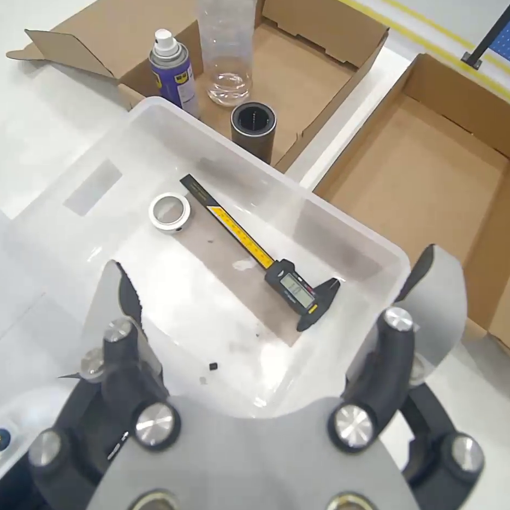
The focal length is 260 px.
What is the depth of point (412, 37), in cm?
168.2
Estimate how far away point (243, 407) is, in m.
0.263
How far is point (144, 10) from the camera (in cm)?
38.6
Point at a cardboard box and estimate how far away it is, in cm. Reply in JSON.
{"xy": [314, 46], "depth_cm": 42.4}
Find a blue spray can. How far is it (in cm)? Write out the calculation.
Position in the image: (171, 66)
Edges: (155, 78), (192, 70)
Apparent span = √((192 − 155)² + (78 − 70)²) = 38 px
True span ≈ 4.2 cm
Distance from the camera = focal length × true span / apparent span = 260 × 4.2 / 38 = 28.7 cm
